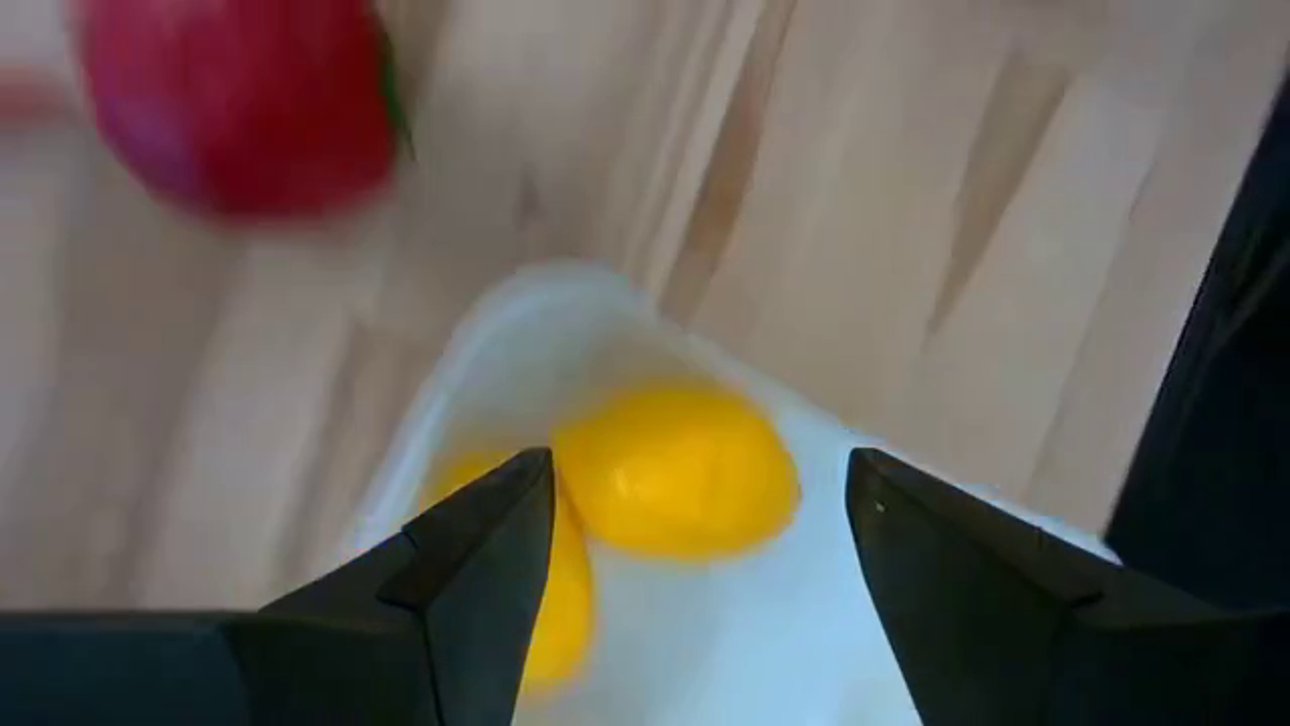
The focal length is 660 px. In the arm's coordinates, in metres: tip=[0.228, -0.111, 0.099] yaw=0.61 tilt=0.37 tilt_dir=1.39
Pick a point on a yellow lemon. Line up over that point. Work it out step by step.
Yellow lemon: at (676, 474)
Going straight down, the gripper lands at: (622, 418)
Error right in the image ≈ 0.013 m
Error up in the image ≈ -0.015 m
Image right, in the arm's axes = (cos(yaw), sin(yaw)) = (cos(0.61), sin(0.61)) = (0.820, 0.573)
Image up, in the arm's axes = (-sin(yaw), cos(yaw)) = (-0.573, 0.820)
Move = error right · image right + error up · image up = 0.013 · (0.820, 0.573) + (-0.015) · (-0.573, 0.820) = (0.019, -0.005) m
Goal = tip + move = (0.228, -0.111) + (0.019, -0.005) = (0.247, -0.116) m
Distance to move = √(0.019² + (-0.005)²) = 0.01965 m
Lined up to begin with (within 0.02 m)? 0.01965 < 0.02, so yes
